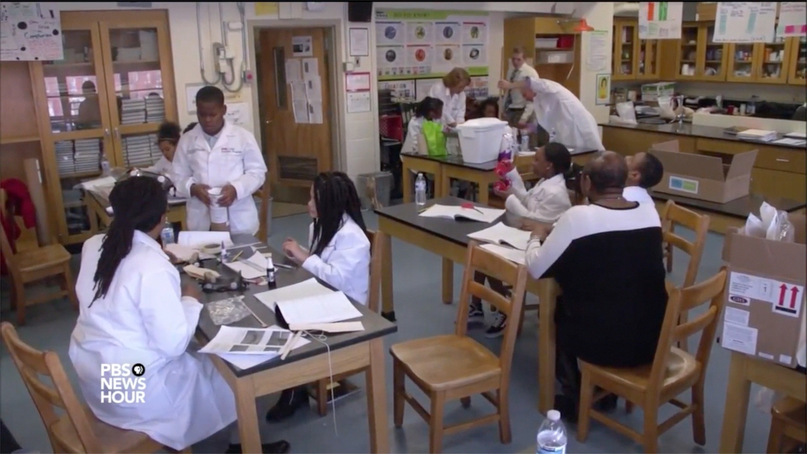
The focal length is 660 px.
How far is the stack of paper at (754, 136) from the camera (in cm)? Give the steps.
Endpoints: (736, 133), (777, 137)
Real span: about 33.3 cm
Apparent span = sqrt((777 - 736)^2 + (137 - 133)^2) = 41 px
Depth = focal length * real span / apparent span = 660 * 33.3 / 41 = 536.0 cm
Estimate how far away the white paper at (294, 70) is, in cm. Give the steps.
Endpoints: (293, 58), (293, 81)
Real span: about 23.0 cm
Apparent span = 81 - 58 = 23 px
Depth = focal length * real span / apparent span = 660 * 23.0 / 23 = 660.0 cm
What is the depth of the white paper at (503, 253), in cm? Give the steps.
Endpoints: (479, 245), (525, 258)
Real span: about 19.7 cm
Apparent span = sqrt((525 - 479)^2 + (258 - 245)^2) = 48 px
Depth = focal length * real span / apparent span = 660 * 19.7 / 48 = 270.9 cm
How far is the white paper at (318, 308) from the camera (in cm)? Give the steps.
Endpoints: (279, 314), (353, 304)
Real span: about 25.1 cm
Apparent span = sqrt((353 - 279)^2 + (314 - 304)^2) = 75 px
Depth = focal length * real span / apparent span = 660 * 25.1 / 75 = 220.9 cm
